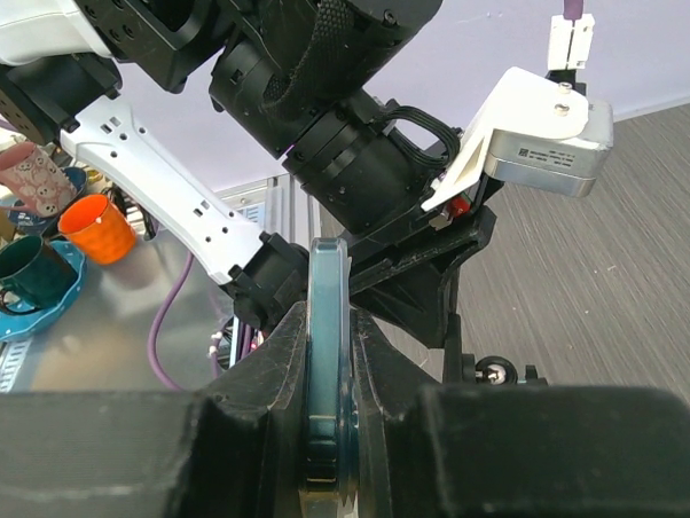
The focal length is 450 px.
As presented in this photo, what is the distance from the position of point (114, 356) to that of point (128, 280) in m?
0.140

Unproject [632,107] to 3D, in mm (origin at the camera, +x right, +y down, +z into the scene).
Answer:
(457, -242, 715)

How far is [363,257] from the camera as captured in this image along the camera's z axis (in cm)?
23.3

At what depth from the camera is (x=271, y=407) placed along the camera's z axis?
0.221ft

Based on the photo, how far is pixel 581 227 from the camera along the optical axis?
54.6 centimetres

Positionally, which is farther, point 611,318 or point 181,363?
point 181,363

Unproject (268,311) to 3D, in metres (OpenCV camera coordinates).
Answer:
(-0.075, 0.052, 0.443)

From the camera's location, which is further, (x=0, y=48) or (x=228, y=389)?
(x=0, y=48)

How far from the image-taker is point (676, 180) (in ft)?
1.818

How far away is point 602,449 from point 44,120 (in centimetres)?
45.0

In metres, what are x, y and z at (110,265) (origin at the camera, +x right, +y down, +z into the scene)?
(-0.388, 0.010, 0.733)

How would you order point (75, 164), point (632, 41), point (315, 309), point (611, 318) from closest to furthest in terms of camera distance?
point (315, 309), point (611, 318), point (632, 41), point (75, 164)

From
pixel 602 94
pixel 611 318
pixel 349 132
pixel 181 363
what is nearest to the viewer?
pixel 349 132

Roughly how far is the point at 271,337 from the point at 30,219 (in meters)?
0.917

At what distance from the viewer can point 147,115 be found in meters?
0.666

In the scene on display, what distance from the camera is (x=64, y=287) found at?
2.234ft

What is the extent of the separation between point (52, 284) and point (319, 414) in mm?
712

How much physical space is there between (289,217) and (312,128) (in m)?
0.490

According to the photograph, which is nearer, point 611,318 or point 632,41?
point 611,318

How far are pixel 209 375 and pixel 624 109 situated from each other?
2.430ft

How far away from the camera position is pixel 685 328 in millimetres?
441

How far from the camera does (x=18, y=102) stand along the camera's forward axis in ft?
1.152

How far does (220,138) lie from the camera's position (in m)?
0.705
